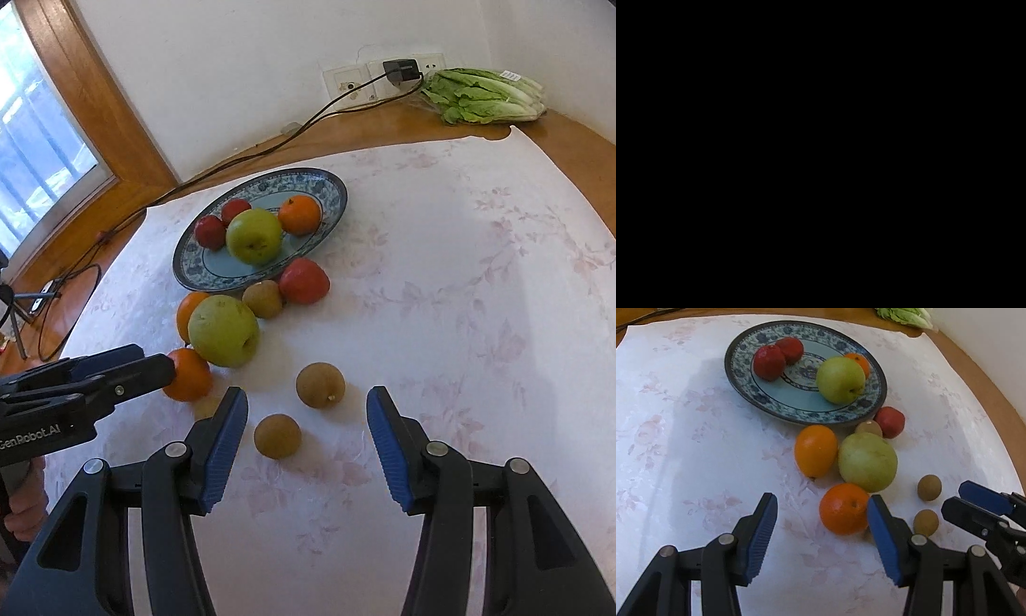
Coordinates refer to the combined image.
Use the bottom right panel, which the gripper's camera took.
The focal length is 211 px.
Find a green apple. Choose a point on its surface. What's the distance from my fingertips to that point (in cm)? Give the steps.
Where the fingertips would meet: pixel (819, 499), depth ≈ 13.1 cm
Green apple: pixel (841, 379), depth ≈ 17.1 cm
Forward = object depth - fingertip depth = 17.1 - 13.1 = 4.0 cm
Right of the fingertips ≈ 1.7 cm
Down from the fingertips ≈ -8.9 cm
Straight-line distance = √(forward² + right² + down²) = √(4.0² + 1.7² + (-8.9)²) = 9.9 cm
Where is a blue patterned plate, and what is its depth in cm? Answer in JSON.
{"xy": [742, 378], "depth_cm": 18.3}
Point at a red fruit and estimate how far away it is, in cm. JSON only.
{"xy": [889, 421], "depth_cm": 18.4}
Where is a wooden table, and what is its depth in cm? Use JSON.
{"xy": [994, 402], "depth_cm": 39.6}
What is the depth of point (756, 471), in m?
0.151
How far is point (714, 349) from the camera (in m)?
0.210
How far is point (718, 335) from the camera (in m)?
0.230
